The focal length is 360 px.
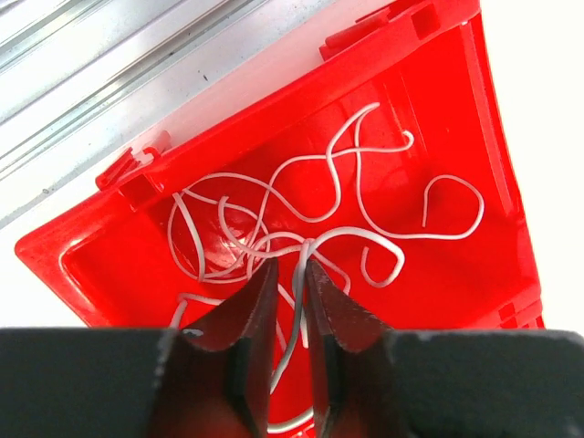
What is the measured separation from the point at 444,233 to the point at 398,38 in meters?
0.11

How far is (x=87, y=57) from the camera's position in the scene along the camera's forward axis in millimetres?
155

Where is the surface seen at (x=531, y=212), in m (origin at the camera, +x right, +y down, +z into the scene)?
(0.152, -0.008, 0.228)

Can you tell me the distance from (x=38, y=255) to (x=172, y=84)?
0.340 ft

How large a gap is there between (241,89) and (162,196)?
89 millimetres

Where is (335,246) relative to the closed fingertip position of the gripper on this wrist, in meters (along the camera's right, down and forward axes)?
(0.024, -0.005, 0.048)

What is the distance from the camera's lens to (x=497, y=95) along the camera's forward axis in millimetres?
192

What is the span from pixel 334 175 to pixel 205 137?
0.10 meters

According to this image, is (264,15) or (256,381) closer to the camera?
(256,381)

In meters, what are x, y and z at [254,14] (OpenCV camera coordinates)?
(-0.019, -0.097, 0.164)

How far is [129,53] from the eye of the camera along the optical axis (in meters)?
0.16

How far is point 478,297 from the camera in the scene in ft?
0.48

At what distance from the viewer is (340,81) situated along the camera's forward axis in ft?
0.33

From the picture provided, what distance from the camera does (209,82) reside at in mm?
166

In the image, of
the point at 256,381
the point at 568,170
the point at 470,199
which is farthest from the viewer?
the point at 568,170

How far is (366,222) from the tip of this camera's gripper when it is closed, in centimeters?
6.6

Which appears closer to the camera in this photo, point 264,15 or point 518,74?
point 264,15

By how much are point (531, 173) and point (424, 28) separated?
6.20 inches

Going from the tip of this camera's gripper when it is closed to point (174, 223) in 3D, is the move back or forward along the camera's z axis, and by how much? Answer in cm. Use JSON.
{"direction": "forward", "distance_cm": 2.3}

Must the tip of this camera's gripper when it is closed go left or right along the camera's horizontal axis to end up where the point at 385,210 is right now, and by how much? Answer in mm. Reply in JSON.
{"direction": "right", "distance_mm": 52}

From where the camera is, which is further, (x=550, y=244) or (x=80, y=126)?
(x=550, y=244)

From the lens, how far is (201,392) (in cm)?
4.4

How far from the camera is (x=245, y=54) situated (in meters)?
0.17

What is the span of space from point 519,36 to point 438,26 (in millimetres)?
114

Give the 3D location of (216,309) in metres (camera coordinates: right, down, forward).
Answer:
(-0.020, 0.022, 0.092)

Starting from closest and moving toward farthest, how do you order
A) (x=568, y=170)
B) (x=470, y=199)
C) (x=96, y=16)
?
1. (x=96, y=16)
2. (x=470, y=199)
3. (x=568, y=170)

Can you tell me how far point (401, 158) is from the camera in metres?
0.19
